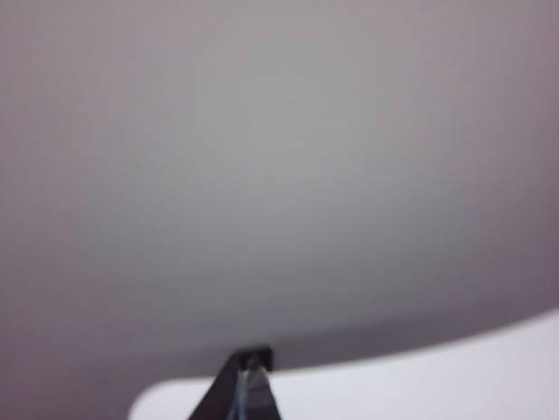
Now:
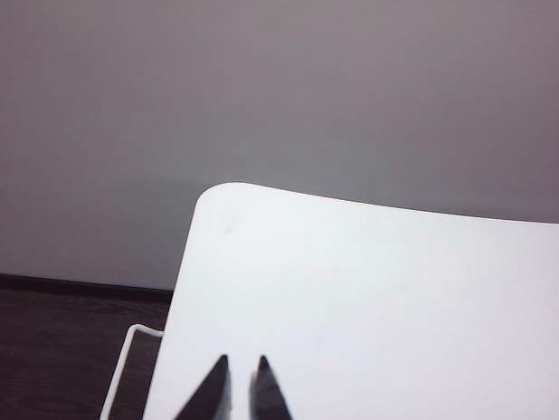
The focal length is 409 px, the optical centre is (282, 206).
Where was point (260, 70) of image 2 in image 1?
[170, 245]
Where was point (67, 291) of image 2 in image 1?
out of view
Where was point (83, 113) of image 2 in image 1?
[0, 318]
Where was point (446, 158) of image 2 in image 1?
[350, 279]
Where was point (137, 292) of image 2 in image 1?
out of view
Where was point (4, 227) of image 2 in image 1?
out of view
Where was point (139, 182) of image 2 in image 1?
[66, 368]
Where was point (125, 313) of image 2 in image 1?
out of view
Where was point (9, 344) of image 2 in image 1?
out of view
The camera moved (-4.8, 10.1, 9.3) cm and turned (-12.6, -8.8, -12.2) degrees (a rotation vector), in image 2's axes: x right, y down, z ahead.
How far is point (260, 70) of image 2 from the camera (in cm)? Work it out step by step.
In image 1: (170, 245)
Lens distortion: small
Corrected for the turn = (170, 245) rotated by (12.6, 8.8, 12.2) degrees = (238, 138)
Shift in y = 138 - 70 = 68 px
Pixels from centre = 138 - 206 = -68 px
Depth = (focal length × move down - pixels from centre × move ahead) / shift = (409 × 10.1 - (-68) × 9.3) / 68 = (4130.9 - (-632.4)) / 68 = 4763.3 / 68 = 70.0 cm
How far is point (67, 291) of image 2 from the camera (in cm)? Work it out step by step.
In image 1: out of view, so can't triangulate
Depth by eye ≈ 118.8 cm
